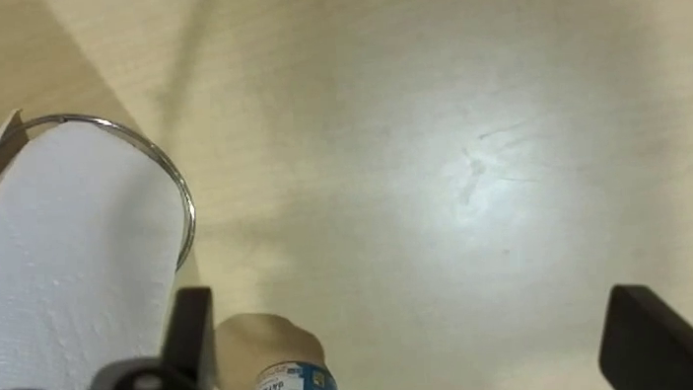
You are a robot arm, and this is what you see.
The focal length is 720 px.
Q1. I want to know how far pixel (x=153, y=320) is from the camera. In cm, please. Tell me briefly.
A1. From the lens, pixel (x=153, y=320) is about 38.5 centimeters away.

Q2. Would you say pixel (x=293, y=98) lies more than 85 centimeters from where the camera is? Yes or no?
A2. No.

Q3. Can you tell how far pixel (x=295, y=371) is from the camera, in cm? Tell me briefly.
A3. In this image, the depth of pixel (x=295, y=371) is roughly 57.5 centimeters.

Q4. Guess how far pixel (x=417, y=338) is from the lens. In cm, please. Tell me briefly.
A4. Pixel (x=417, y=338) sits 58.1 centimeters from the camera.

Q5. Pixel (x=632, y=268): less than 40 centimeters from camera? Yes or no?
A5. No.

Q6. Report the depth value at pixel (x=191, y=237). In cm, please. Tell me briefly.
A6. The estimated depth of pixel (x=191, y=237) from the camera is 52.4 centimeters.

